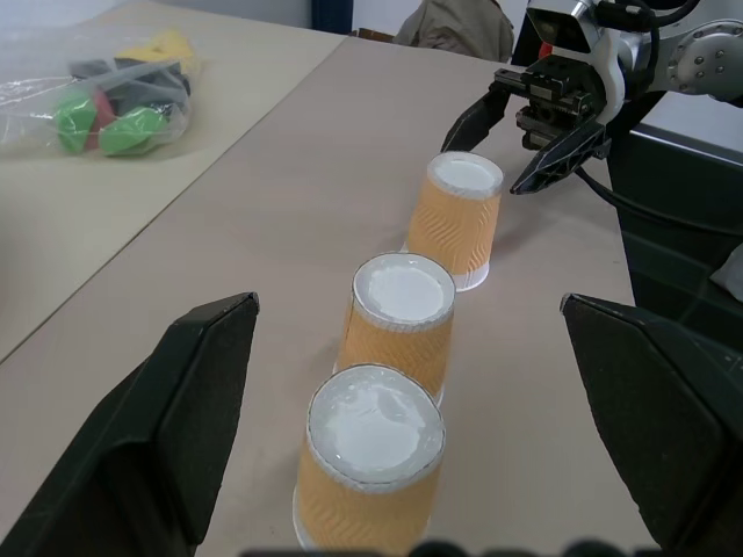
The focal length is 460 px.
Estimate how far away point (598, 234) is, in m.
0.402
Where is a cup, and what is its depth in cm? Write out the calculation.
Location: (369, 461)
Opposite edges: (302, 450), (437, 473)
Size in pixels = sqrt((437 - 302)**2 + (473 - 450)**2) = 137 px
Actual size ~ 4.9 cm
Depth = focal length * actual size / size in pixels = 460 * 4.9 / 137 = 16.5 cm
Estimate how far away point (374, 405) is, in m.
0.170
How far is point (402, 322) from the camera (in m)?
0.206
